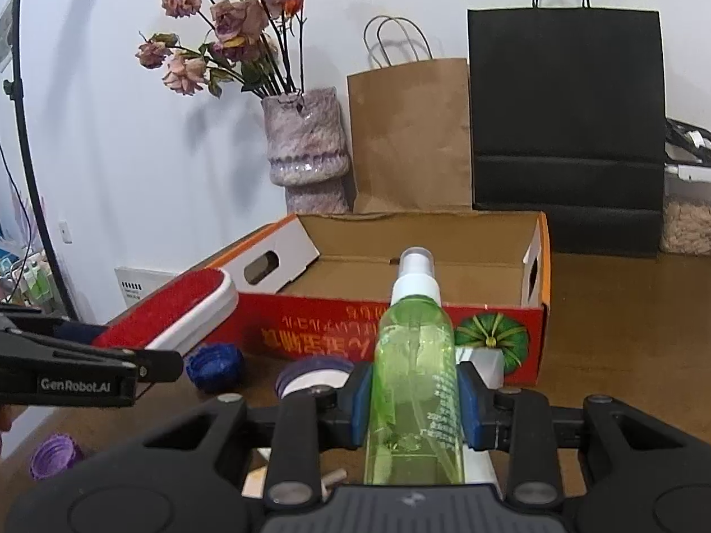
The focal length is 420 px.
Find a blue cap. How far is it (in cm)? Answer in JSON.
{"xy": [213, 362], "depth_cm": 33.1}
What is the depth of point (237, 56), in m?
0.493
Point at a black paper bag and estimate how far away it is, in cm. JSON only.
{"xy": [569, 110], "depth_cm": 46.4}
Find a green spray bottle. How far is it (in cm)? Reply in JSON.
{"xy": [416, 371], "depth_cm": 12.4}
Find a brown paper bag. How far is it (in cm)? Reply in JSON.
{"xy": [410, 136], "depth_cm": 58.9}
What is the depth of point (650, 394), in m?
0.271
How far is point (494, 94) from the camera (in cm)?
49.0
